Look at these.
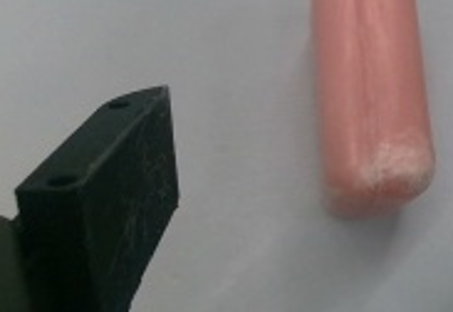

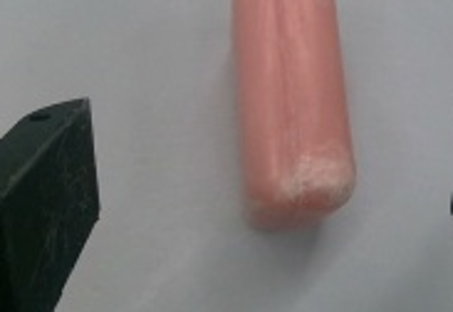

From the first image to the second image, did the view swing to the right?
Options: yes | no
yes
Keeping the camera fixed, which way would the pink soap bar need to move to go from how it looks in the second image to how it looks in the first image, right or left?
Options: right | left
right
